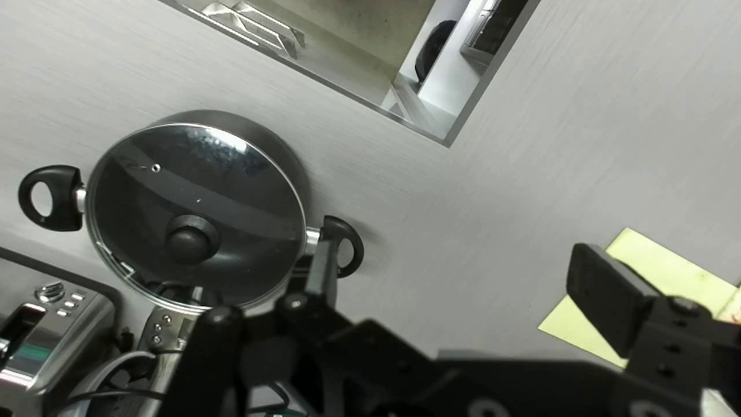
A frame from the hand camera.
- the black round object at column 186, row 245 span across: 4.2 cm
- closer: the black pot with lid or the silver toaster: The black pot with lid
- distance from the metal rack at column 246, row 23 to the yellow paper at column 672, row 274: 71.5 cm
